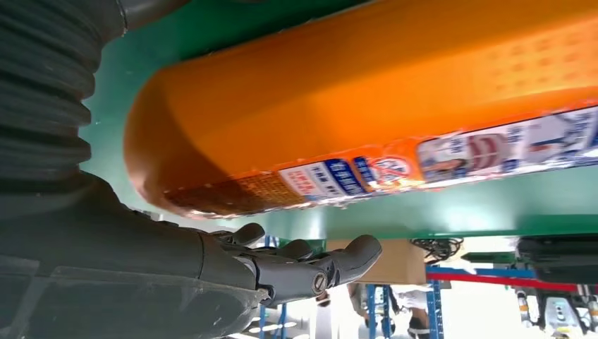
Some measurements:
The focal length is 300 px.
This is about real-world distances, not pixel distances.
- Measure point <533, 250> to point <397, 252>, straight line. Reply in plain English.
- roughly 26.4 cm
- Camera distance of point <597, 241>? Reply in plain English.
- Roughly 55.4 cm from the viewpoint.
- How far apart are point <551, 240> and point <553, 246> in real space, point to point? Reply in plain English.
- The distance is about 1.2 cm.
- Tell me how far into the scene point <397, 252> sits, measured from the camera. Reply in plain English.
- I'd say 69.9 cm.
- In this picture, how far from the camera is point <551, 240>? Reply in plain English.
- That's 59.0 cm.
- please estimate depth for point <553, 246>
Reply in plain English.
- 58.6 cm or so.
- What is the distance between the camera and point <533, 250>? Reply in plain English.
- 60.5 cm from the camera.
